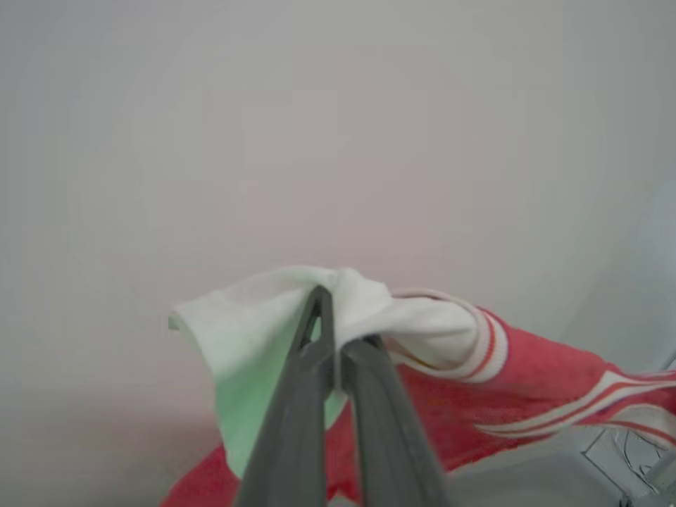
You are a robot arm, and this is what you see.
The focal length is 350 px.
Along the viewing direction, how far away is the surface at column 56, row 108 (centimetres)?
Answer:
Maybe 22.5 centimetres.
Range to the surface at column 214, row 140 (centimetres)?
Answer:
I'd estimate 27.1 centimetres.
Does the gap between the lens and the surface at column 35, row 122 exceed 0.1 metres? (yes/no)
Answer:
yes
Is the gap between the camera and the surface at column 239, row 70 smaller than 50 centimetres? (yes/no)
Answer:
yes
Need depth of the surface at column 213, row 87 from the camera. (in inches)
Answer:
10.1 inches, roughly.
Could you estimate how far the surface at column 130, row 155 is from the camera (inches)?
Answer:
The camera is 10.1 inches from the surface at column 130, row 155.
